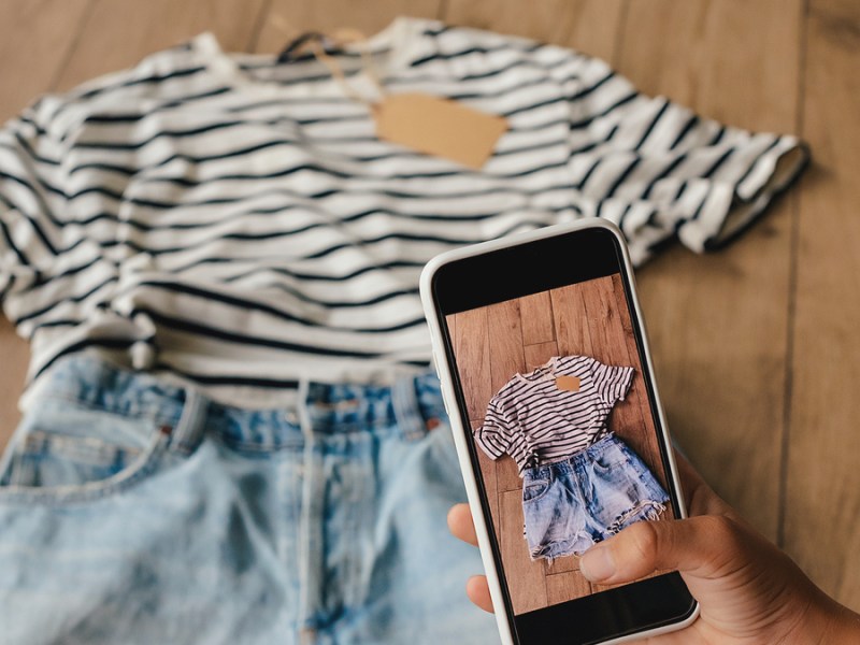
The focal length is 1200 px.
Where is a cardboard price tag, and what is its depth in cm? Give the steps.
Position in the image: (439, 127)
Edge pixels: (373, 112), (497, 141)
Size in the image = √((497 − 373)² + (141 − 112)²) = 127 px
Physical size ≈ 10.3 cm
Depth = focal length × physical size / size in the image = 1200 × 10.3 / 127 = 97.3 cm
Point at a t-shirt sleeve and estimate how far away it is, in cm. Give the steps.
Position in the image: (670, 166)
Edge pixels: (571, 127), (769, 202)
Size in the image = √((769 − 571)² + (202 − 127)²) = 212 px
Physical size ≈ 16.4 cm
Depth = focal length × physical size / size in the image = 1200 × 16.4 / 212 = 92.8 cm
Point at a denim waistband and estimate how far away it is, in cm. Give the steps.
Position in the image: (251, 424)
Edge pixels: (38, 395), (444, 417)
Size in the image = √((444 − 38)² + (417 − 395)²) = 407 px
Physical size ≈ 27.4 cm
Depth = focal length × physical size / size in the image = 1200 × 27.4 / 407 = 80.8 cm
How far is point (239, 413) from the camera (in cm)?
82.1
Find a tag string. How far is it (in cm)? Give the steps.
Position in the image: (339, 69)
Edge pixels: (319, 38), (377, 102)
Size in the image = √((377 − 319)² + (102 − 38)²) = 86 px
Physical size ≈ 7.2 cm
Depth = focal length × physical size / size in the image = 1200 × 7.2 / 86 = 100.5 cm
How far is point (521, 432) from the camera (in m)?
0.67
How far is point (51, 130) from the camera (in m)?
0.96
